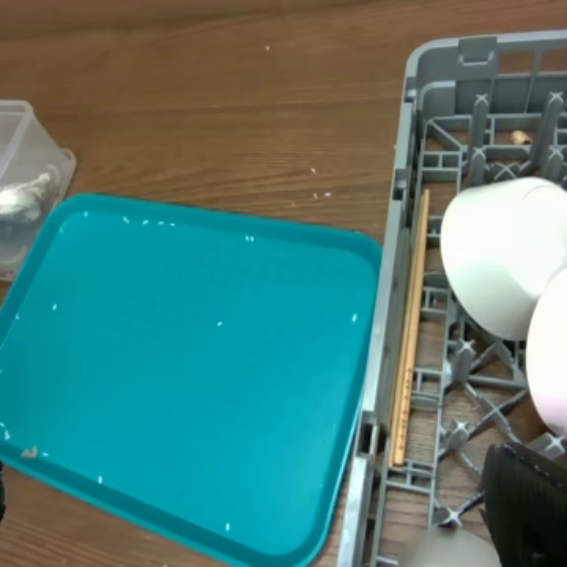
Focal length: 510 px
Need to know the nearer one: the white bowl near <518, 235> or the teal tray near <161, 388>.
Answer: the white bowl
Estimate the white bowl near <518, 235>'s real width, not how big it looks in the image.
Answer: 10.5 centimeters
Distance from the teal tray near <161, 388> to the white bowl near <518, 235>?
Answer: 33.0 centimeters
